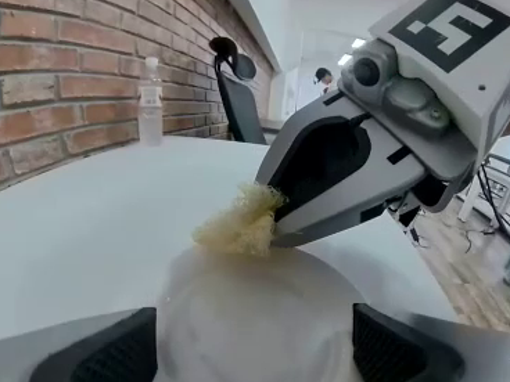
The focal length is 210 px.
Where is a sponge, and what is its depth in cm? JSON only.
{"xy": [236, 224], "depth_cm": 12.9}
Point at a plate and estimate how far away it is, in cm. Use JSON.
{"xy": [252, 373], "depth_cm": 9.0}
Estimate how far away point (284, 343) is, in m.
0.10
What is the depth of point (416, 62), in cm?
9.8
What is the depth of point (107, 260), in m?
0.15
